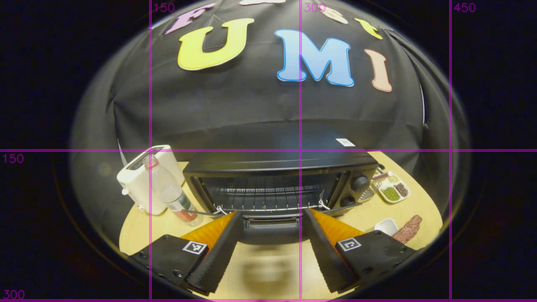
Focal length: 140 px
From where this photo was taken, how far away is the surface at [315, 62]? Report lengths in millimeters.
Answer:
398mm
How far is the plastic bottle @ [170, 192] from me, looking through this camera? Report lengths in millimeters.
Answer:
203mm
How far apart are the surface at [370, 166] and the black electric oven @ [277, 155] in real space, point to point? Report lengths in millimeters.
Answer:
169mm
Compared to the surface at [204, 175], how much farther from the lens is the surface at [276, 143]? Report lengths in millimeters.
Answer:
75mm
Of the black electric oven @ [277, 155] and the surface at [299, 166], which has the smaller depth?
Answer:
the surface at [299, 166]
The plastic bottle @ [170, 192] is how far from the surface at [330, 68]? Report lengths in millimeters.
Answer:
709mm
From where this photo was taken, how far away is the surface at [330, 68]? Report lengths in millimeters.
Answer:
411mm
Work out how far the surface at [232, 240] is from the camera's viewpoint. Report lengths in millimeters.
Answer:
99mm
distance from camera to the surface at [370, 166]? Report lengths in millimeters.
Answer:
187mm
